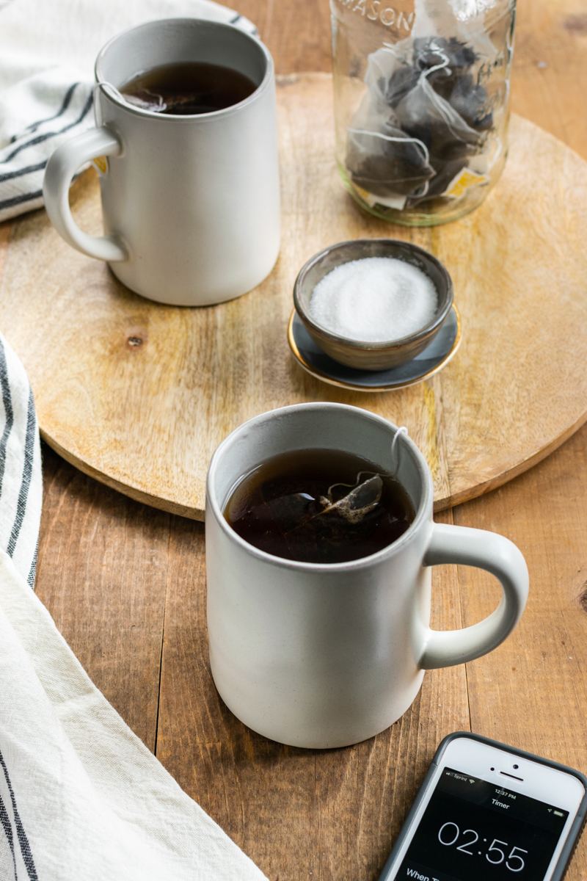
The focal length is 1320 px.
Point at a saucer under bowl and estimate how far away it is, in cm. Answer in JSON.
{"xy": [374, 376], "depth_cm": 66.2}
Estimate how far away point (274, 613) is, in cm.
50.3
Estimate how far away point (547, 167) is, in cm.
78.8
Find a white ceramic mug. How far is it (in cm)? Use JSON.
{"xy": [338, 609], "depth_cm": 49.8}
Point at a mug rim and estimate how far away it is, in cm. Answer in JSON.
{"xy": [323, 567], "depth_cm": 48.8}
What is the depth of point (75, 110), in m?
0.795
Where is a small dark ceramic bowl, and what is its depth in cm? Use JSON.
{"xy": [354, 346], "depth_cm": 63.9}
